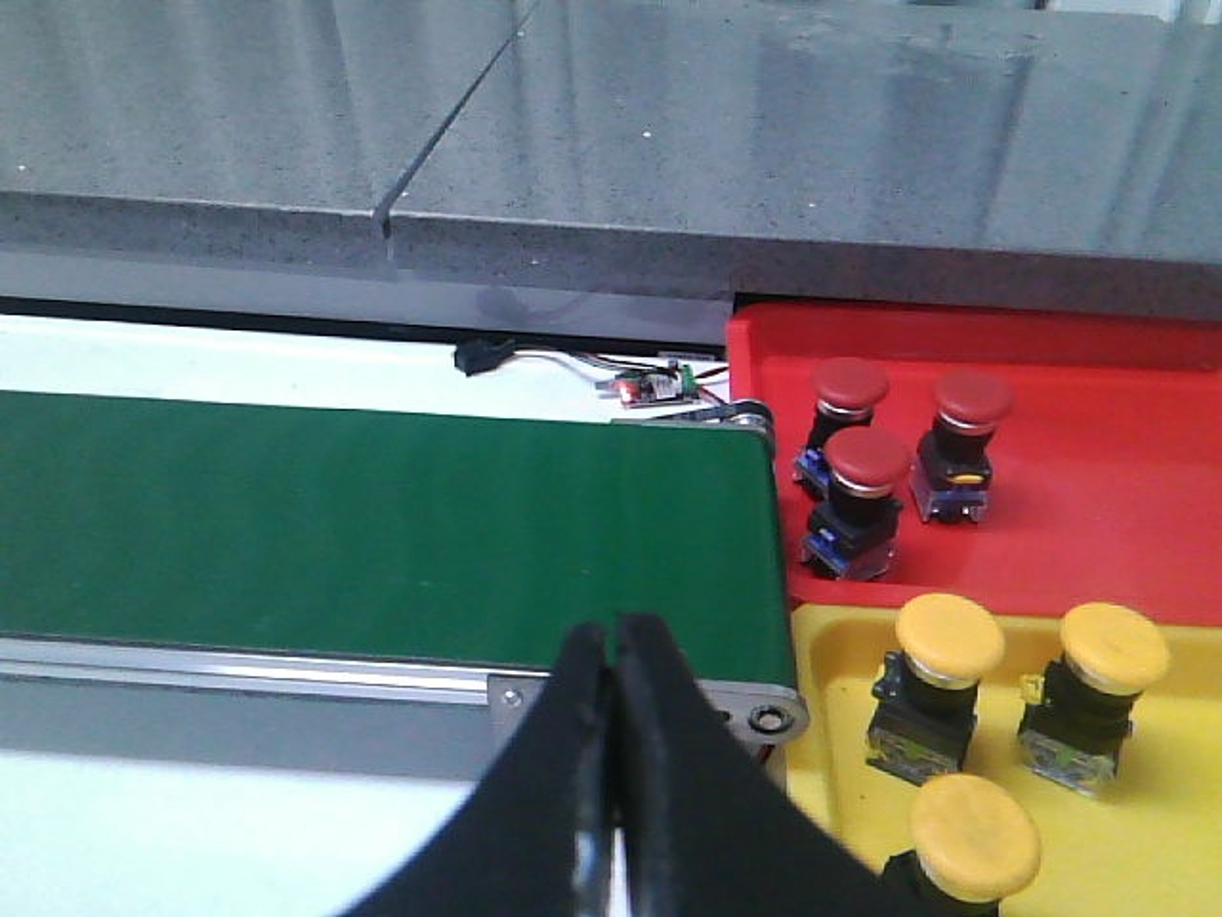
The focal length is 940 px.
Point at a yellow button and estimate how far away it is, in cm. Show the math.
Position in the image: (974, 835)
Edges: (913, 837), (1037, 837)
Size in pixels = 1037 - 913 = 124 px
True size ≈ 3.6 cm
Depth = focal length · true size / size in pixels = 940 · 3.6 / 124 = 27.3 cm
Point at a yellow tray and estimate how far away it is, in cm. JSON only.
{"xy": [1135, 851], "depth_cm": 35.4}
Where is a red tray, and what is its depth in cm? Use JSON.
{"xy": [1104, 511], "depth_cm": 49.8}
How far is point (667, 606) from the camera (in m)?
0.36
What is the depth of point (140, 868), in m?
0.35
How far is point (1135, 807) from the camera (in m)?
0.37
